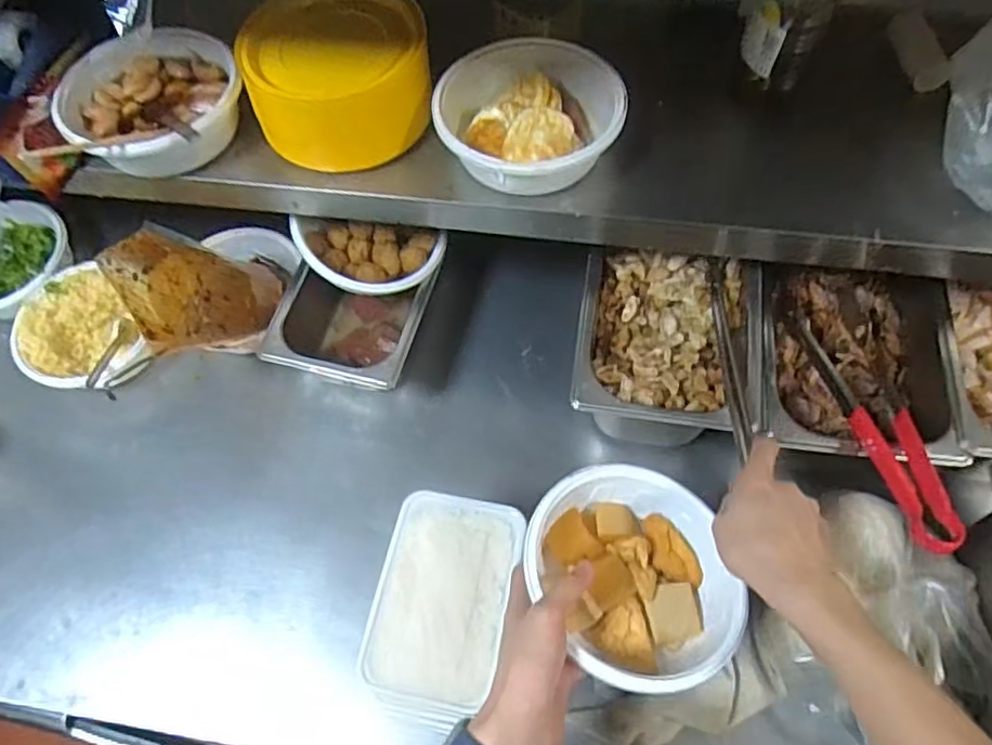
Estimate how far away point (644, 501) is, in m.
0.490
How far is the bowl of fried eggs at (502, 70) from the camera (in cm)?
61.7
